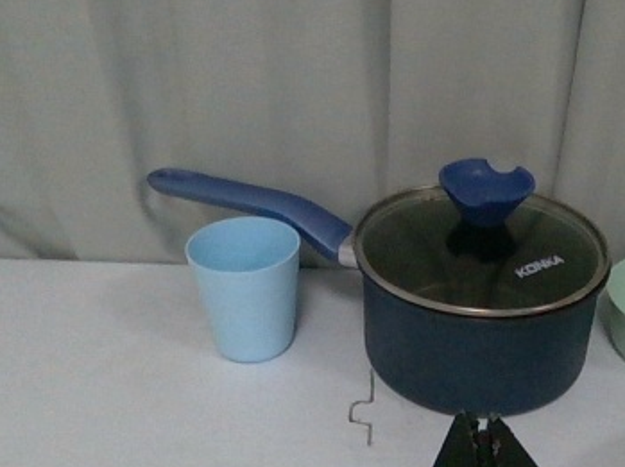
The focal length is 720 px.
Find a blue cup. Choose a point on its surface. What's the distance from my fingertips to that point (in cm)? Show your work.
Where the fingertips would meet: at (461, 418), depth: about 10.2 cm
Blue cup: at (246, 256), depth: about 52.0 cm
Forward = object depth - fingertip depth = 52.0 - 10.2 = 41.8 cm
Right of the fingertips: about -12.0 cm
Down from the fingertips: about -3.0 cm
Distance = sqrt(forward^2 + right^2 + down^2) = sqrt(41.8^2 + (-12.0)^2 + (-3.0)^2) = 43.6 cm
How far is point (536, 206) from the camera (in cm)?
51.8
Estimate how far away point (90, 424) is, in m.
0.458
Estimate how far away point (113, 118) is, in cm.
51.2
